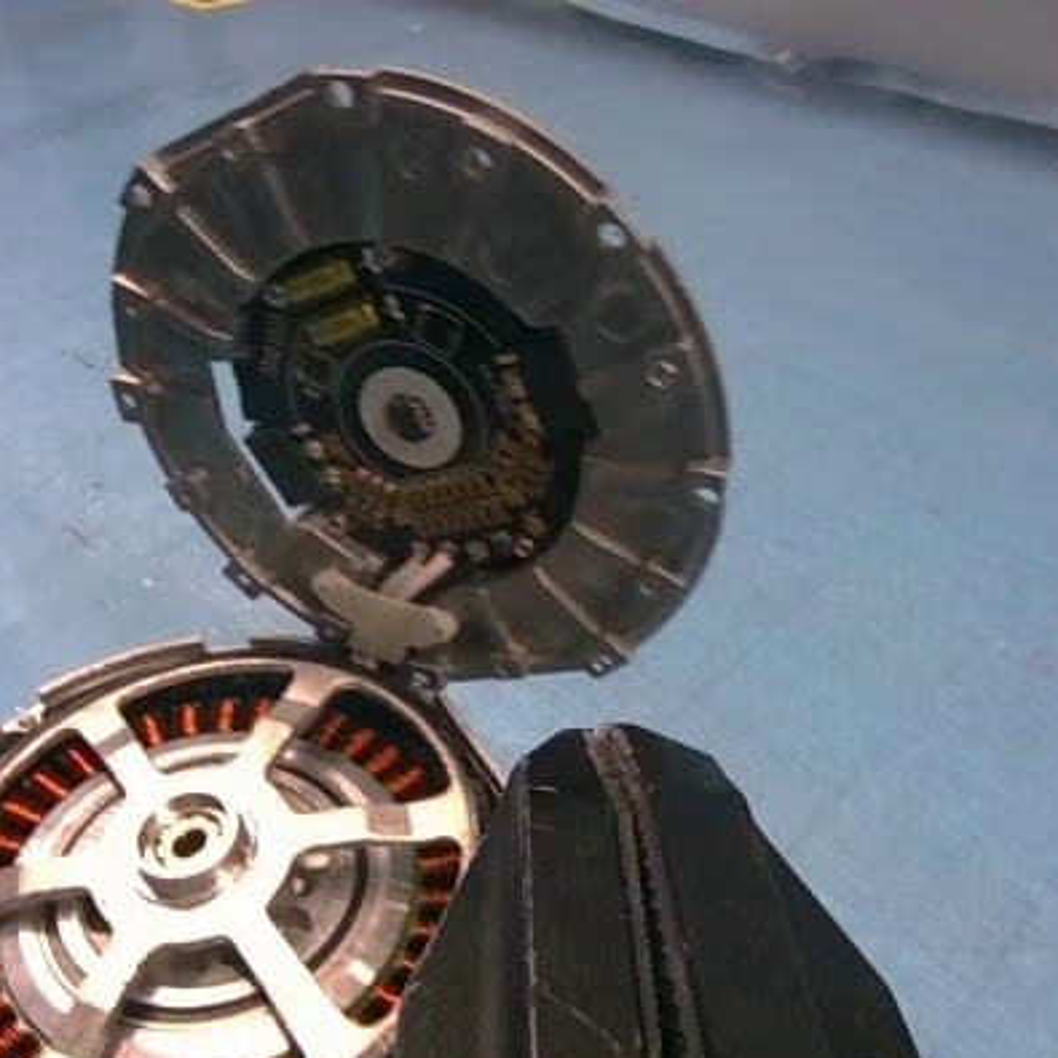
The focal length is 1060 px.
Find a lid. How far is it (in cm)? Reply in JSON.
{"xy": [475, 475], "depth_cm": 15.7}
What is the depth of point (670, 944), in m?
0.07
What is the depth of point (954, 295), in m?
0.40
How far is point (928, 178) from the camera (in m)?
0.48
